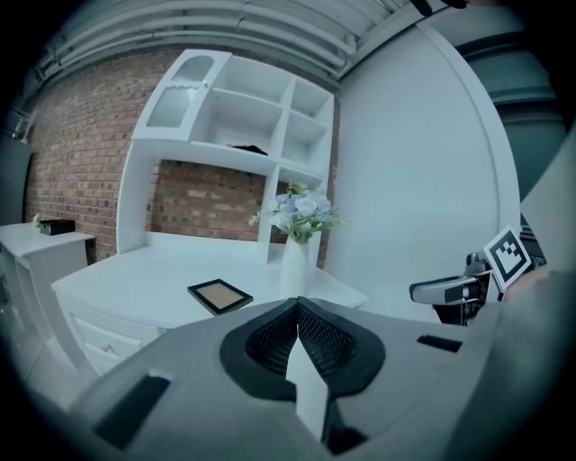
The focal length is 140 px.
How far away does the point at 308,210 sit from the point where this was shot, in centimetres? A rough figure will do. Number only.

26

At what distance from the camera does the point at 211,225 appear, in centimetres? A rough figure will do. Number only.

77

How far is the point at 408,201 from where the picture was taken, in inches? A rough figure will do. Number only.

22

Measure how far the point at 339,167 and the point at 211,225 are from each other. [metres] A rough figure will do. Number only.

1.09

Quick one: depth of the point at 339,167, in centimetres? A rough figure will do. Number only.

107

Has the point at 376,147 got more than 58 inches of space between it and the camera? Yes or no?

no

